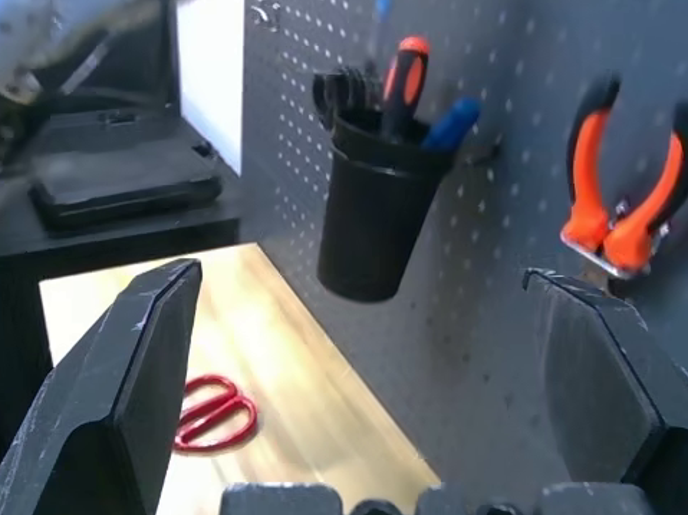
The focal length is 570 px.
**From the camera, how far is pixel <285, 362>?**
Approx. 62.8 centimeters.

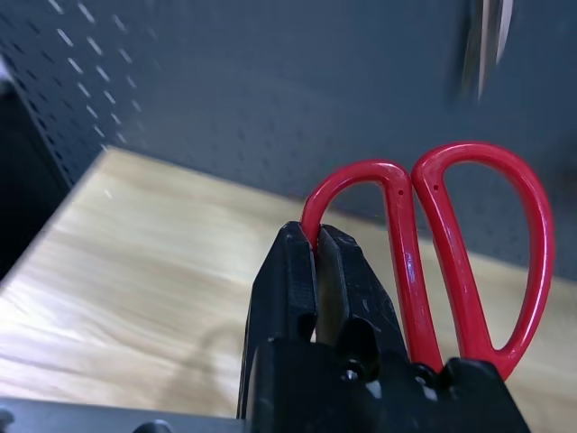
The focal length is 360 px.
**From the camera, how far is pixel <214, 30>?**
Approx. 23.3 centimeters.

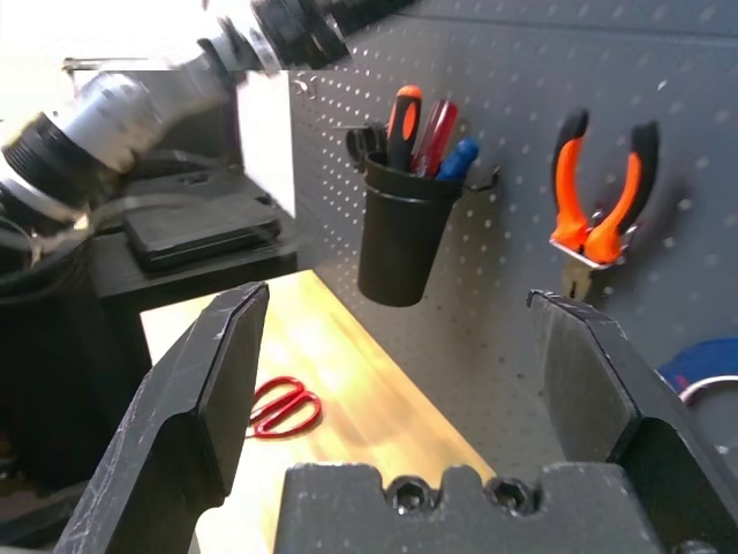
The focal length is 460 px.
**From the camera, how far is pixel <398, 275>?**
Approx. 37.9 centimeters.

